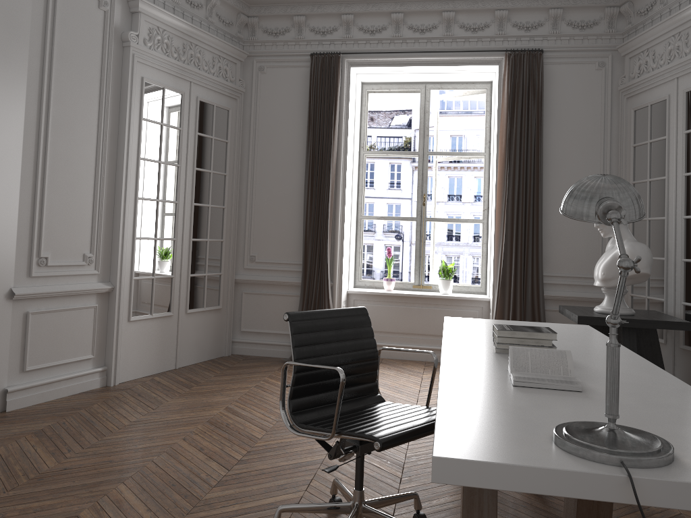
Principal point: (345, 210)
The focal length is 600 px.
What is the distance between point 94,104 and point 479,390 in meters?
3.83

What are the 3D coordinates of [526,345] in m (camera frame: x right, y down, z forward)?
(0.80, 0.60, 2.63)

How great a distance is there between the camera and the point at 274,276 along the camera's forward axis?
6.15 meters

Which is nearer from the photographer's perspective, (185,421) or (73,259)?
(185,421)

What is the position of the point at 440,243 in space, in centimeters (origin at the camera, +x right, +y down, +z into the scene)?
(150, 51, 939)

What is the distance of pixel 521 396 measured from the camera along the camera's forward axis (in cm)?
191

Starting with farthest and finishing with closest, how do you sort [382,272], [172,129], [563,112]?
[382,272]
[563,112]
[172,129]

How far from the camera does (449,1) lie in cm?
590

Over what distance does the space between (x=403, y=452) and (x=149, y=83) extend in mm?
3559

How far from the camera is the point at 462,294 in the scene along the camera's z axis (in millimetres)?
6379

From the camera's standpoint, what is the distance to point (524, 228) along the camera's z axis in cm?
567

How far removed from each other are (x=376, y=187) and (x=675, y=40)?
5.30m

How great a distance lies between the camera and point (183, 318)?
18.0 ft

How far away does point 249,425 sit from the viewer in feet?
12.7

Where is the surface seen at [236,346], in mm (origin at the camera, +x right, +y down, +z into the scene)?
(-1126, 1404, 6165)

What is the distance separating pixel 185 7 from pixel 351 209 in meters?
2.59

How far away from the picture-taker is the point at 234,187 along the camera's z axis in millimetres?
6128

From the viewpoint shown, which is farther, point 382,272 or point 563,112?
point 382,272

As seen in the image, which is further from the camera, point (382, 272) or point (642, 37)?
point (382, 272)

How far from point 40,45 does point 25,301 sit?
5.87 feet

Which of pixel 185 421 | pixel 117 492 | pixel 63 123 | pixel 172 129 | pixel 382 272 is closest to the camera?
pixel 117 492

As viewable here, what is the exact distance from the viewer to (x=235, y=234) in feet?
20.2

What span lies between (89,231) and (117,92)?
1144 millimetres
